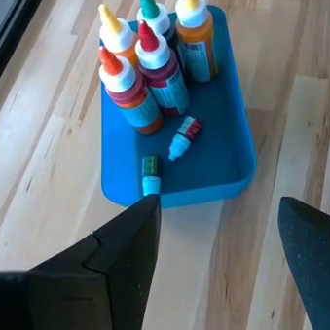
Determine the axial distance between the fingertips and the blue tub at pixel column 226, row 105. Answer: 23.9 cm
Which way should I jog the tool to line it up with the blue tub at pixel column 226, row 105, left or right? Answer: right
